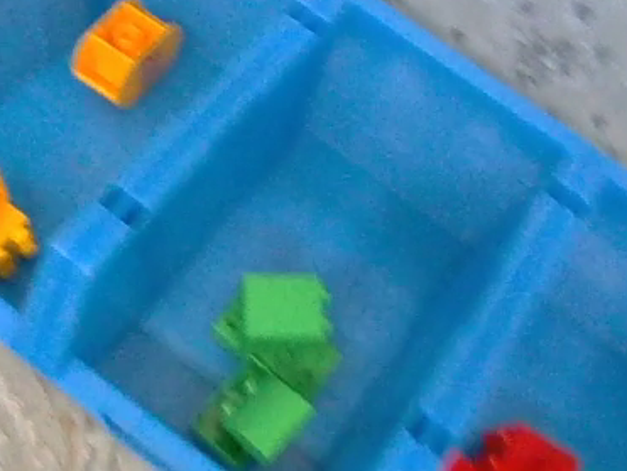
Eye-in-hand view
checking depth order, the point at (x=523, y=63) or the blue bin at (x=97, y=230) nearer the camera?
The nearer one is the blue bin at (x=97, y=230).
